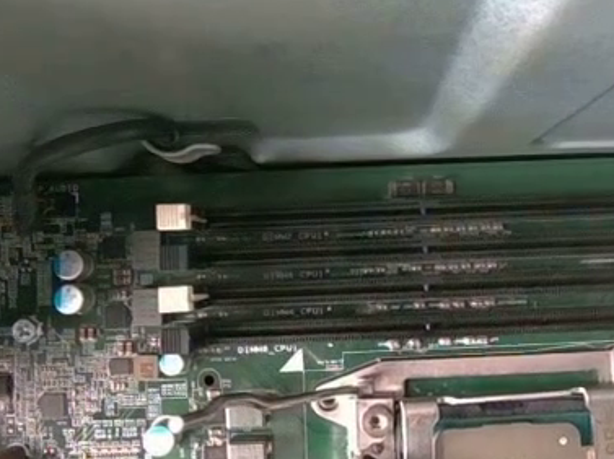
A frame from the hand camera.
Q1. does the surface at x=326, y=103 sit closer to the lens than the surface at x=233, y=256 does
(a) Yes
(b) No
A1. (a)

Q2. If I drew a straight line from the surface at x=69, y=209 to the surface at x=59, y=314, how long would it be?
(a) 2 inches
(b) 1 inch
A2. (b)

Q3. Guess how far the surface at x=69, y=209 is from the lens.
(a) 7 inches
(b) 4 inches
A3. (a)

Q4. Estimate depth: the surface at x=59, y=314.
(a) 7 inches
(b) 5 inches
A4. (a)

